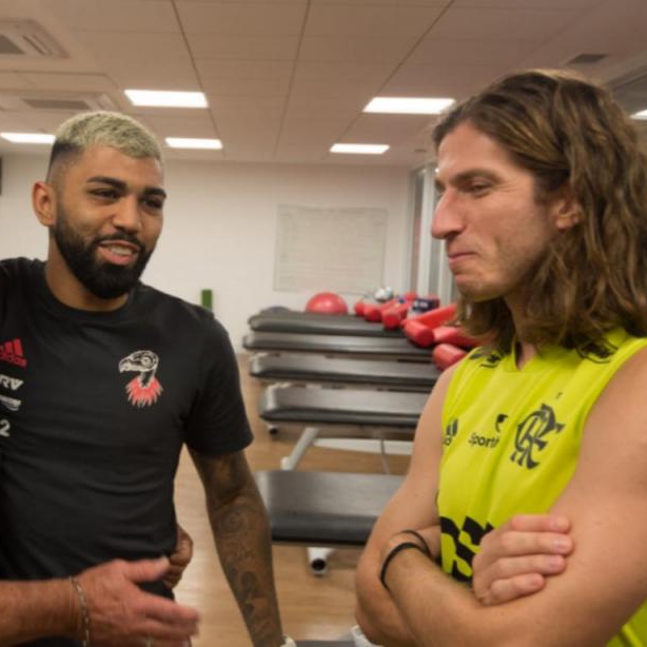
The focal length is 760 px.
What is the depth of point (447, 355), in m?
4.824
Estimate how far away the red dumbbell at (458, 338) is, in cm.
542.6
